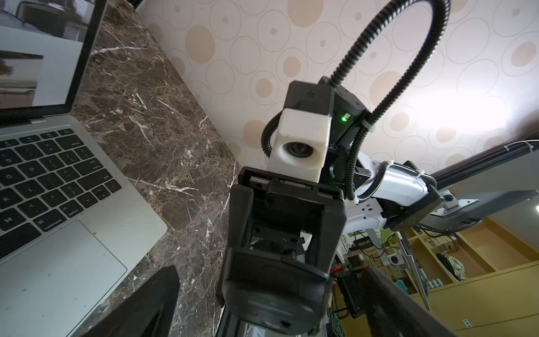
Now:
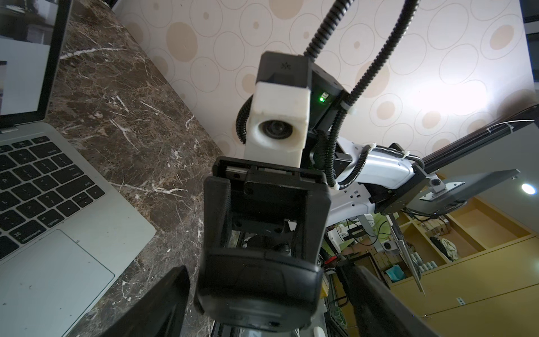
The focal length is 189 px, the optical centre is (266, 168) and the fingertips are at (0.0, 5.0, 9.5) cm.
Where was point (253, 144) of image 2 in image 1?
[277, 160]
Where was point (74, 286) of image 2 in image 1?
[89, 277]
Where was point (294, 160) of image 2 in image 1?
[314, 176]
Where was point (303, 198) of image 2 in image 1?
[320, 212]
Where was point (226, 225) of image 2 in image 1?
[246, 230]
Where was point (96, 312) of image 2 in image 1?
[107, 304]
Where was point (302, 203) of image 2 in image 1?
[318, 216]
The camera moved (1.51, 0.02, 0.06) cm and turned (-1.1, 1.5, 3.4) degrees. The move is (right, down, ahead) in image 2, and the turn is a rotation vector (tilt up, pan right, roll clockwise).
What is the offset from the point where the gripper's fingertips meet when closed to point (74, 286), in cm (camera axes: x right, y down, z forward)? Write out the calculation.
Match in image 1: (89, 277)
Lens distortion: small
With the camera's turn undone = (89, 277) rotated by (1.1, -1.5, -3.4) degrees = (88, 285)
Disparity in x = 88 − 74 = 14 px
Pixels from centre = 88 − 266 = -178 px
Depth = (focal length × move right − pixels from centre × move ahead) / disparity = (189 × 1.51 − (-178) × 0.06) / 14 = (285.39 − (-10.68)) / 14 = 296.07 / 14 = 21.1 cm
Right of the camera ≈ -21.6 cm
Down from the camera ≈ 12.4 cm
Offset = (right, down, depth) − fingertips = (-21.6, 12.4, 21.1) − (0.0, 5.0, 9.5) = (-21.6, 7.4, 11.6) cm
Would the fingertips close on that exact spot? no
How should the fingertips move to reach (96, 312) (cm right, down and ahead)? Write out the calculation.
Match in image 1: (107, 304)
Lens distortion: small
With the camera's turn undone = (107, 304) rotated by (1.1, -1.5, -3.4) degrees = (109, 311)
Disparity in x = 109 − 96 = 13 px
Pixels from centre = 109 − 266 = -157 px
Depth = (focal length × move right − pixels from centre × move ahead) / disparity = (189 × 1.51 − (-157) × 0.06) / 13 = (285.39 − (-9.42)) / 13 = 294.81 / 13 = 22.7 cm
Right of the camera ≈ -20.7 cm
Down from the camera ≈ 16.4 cm
Offset = (right, down, depth) − fingertips = (-20.7, 16.4, 22.7) − (0.0, 5.0, 9.5) = (-20.7, 11.4, 13.2) cm
Would the fingertips close on that exact spot? no
